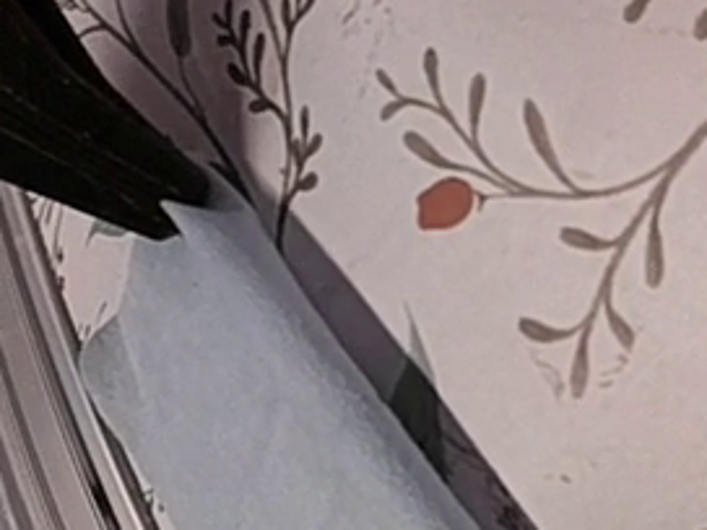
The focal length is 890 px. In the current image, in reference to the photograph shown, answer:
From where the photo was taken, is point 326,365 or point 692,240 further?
point 326,365

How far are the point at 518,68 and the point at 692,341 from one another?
1.66 inches

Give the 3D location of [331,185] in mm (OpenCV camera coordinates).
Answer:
(-3, -12, 138)

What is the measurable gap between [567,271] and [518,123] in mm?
21

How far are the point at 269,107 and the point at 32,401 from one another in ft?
0.419

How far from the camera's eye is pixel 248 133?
15.6 cm

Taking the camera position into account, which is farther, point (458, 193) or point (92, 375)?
point (92, 375)

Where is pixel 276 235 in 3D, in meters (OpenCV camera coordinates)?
(-0.013, -0.005, 0.149)

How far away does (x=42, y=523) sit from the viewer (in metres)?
0.230

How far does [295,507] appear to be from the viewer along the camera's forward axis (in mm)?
140

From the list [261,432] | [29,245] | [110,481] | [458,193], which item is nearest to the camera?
[458,193]

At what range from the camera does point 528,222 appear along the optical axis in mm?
109

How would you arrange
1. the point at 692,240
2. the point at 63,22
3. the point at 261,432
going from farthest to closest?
the point at 63,22
the point at 261,432
the point at 692,240

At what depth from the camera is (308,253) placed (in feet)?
0.465

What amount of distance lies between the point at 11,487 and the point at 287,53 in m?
0.163

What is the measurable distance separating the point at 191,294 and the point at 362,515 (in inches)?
2.28

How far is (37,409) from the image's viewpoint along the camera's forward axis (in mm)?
230

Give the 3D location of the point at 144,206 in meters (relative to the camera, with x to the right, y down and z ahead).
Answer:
(-0.036, -0.010, 0.148)

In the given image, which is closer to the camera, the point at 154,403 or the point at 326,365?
the point at 326,365

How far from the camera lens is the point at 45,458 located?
0.743 ft

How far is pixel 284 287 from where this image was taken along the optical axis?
0.475ft

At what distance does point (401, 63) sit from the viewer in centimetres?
12.8

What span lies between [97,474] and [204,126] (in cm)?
8.9
